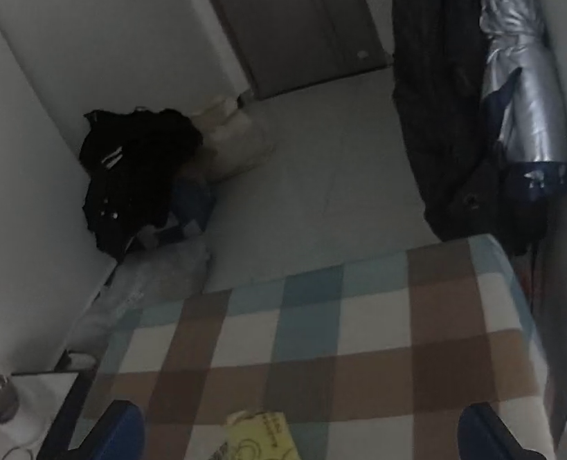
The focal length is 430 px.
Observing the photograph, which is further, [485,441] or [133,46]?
[133,46]

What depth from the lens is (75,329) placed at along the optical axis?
3.624ft

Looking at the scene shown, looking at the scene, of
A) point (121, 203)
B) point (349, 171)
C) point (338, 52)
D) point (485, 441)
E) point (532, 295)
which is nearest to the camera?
point (485, 441)

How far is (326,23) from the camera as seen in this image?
226.7 centimetres

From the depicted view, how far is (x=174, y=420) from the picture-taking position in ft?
1.169

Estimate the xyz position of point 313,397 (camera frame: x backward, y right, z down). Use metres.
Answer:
(-0.323, 0.024, 0.134)

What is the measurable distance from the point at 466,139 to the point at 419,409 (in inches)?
11.39

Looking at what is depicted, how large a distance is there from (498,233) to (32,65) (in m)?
1.461

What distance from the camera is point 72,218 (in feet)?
4.240

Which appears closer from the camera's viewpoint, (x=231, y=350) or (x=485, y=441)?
(x=485, y=441)

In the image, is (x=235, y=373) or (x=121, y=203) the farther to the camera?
(x=121, y=203)

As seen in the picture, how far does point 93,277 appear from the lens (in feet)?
4.373

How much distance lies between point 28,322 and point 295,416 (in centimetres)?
107.7

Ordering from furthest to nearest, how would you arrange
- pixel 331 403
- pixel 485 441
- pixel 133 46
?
pixel 133 46
pixel 331 403
pixel 485 441

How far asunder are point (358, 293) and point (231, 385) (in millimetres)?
146

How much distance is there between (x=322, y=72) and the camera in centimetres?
247.2

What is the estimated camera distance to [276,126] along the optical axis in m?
2.106

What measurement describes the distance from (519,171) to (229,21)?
241.7cm

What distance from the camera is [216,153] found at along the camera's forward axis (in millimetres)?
1563

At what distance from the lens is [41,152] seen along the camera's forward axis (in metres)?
1.211

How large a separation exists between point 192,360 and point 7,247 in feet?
3.148

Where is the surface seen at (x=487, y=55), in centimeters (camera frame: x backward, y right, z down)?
(-36.0, 19.4, -17.8)

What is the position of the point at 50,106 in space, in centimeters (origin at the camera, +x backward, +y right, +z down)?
(-127.5, -80.0, -45.0)
